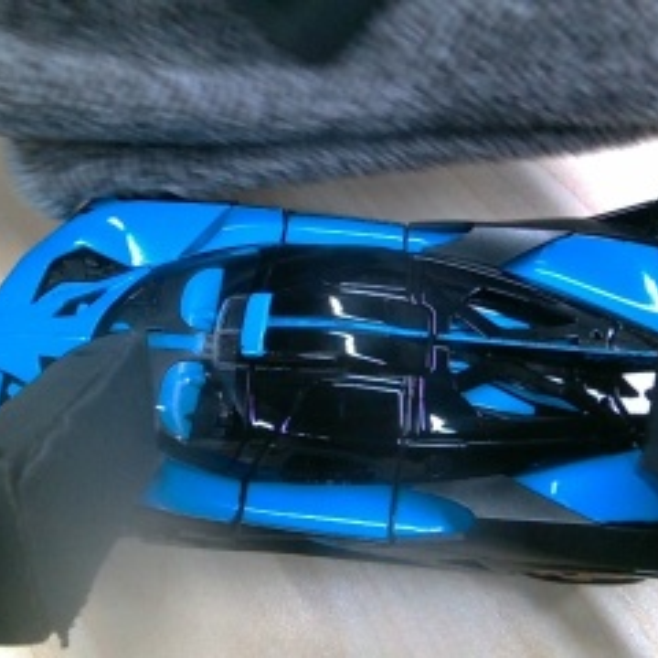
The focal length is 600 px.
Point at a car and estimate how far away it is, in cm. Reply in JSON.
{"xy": [407, 366], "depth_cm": 9.4}
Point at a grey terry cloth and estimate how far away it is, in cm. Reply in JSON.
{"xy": [143, 100], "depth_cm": 11.2}
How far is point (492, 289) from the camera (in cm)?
10.5
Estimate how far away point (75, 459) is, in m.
0.07
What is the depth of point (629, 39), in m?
0.10
